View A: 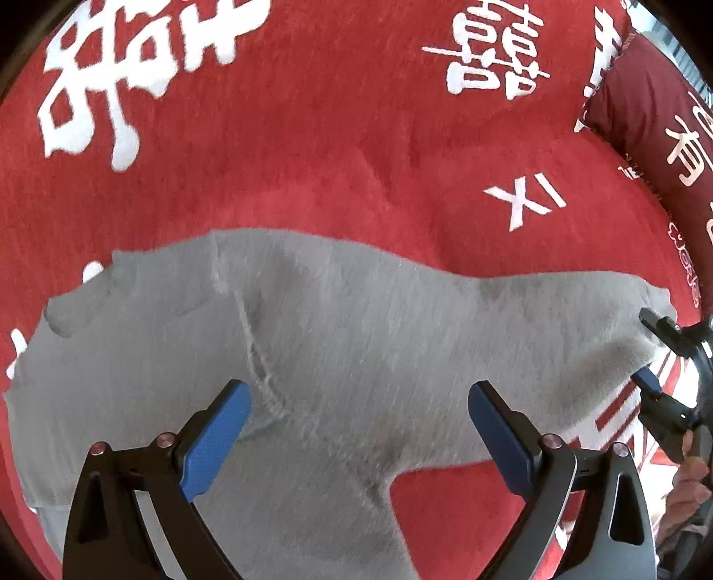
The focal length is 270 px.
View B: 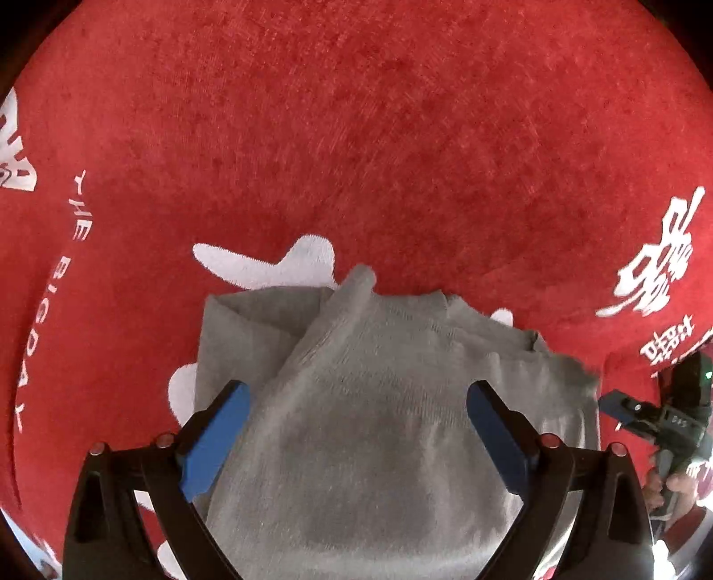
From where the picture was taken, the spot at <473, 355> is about 9.2 inches away.
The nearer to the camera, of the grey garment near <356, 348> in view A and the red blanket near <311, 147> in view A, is the grey garment.
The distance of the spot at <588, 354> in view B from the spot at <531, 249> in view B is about 11.4 inches.
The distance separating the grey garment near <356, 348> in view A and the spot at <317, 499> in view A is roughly 3.7 inches.
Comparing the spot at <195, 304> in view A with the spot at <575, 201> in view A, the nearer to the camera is the spot at <195, 304> in view A.
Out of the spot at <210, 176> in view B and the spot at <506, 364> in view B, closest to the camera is the spot at <210, 176> in view B.
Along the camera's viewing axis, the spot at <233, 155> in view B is 5.6 inches out.
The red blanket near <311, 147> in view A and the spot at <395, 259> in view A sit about 5.3 inches from each other.
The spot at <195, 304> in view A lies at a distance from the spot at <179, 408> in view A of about 2.8 inches.
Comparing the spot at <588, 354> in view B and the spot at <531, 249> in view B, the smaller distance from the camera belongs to the spot at <531, 249> in view B.
